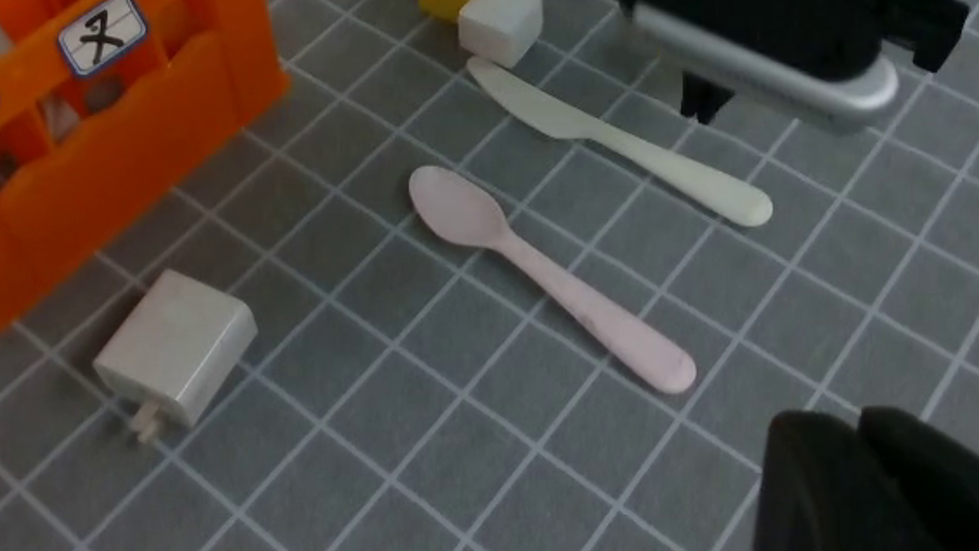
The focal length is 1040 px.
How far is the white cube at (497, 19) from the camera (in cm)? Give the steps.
Physical size ~ 4.3 cm
Edges: (464, 6), (538, 37)
Size in the image = sqrt((538 - 464)**2 + (37 - 6)**2) = 80 px
Depth = focal length * physical size / size in the image = 1040 * 4.3 / 80 = 55.9 cm
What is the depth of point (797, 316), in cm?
47.3
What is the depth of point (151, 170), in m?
0.512
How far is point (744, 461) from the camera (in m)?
0.433
